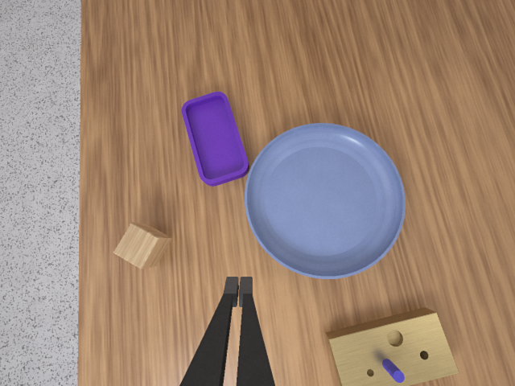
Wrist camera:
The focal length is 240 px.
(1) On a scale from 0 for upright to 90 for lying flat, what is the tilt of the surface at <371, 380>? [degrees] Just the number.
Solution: 89
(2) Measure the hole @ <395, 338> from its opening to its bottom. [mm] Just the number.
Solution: 5
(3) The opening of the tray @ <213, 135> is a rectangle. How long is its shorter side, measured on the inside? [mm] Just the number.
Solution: 47
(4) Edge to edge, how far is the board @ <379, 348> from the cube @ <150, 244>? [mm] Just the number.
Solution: 186
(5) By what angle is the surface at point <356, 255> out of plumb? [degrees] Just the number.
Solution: 63
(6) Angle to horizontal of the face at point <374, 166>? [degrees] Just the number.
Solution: 28
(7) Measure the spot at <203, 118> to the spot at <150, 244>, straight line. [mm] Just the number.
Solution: 154
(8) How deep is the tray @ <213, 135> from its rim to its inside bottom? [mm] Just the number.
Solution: 9
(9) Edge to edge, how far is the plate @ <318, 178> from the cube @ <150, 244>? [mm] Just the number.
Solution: 87
